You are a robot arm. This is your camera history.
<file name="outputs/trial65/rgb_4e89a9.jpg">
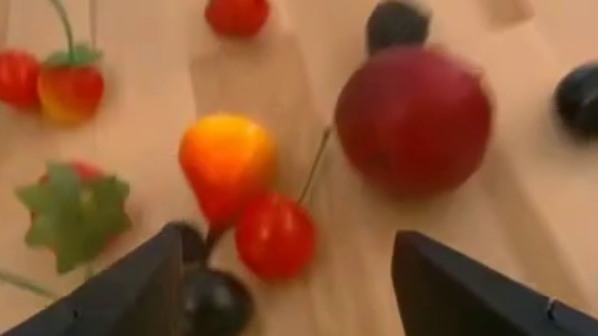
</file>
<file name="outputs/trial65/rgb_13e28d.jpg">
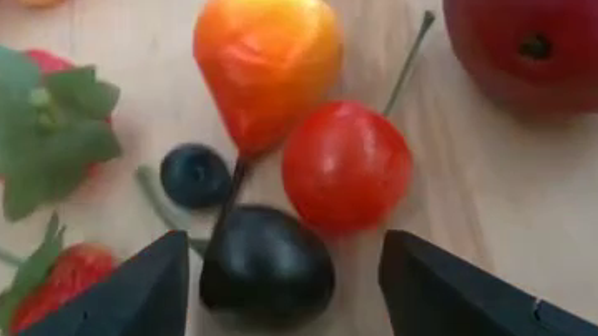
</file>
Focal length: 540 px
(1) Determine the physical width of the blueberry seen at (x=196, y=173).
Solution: about 0.6 inches
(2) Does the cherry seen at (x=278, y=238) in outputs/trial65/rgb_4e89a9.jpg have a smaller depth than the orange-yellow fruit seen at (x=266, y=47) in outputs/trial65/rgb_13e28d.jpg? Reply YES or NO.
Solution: NO
